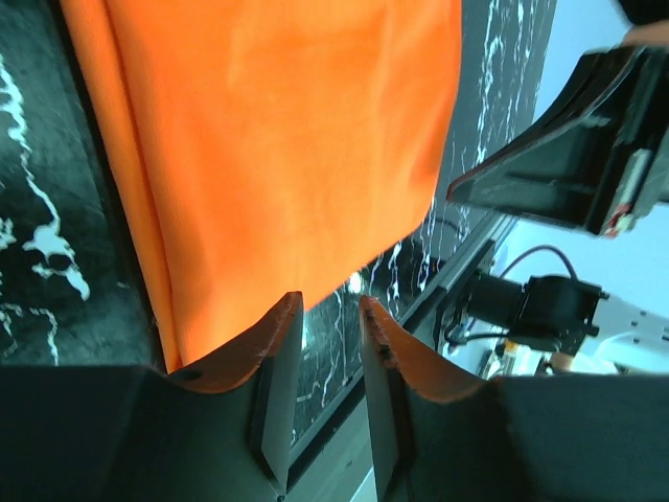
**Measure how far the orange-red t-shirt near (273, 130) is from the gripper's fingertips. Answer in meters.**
About 0.071 meters.

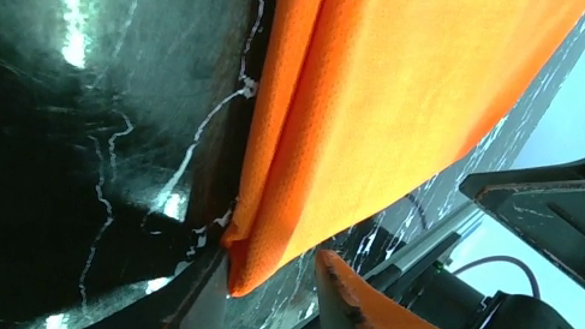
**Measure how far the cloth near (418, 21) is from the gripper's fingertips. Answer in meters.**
About 0.086 meters.

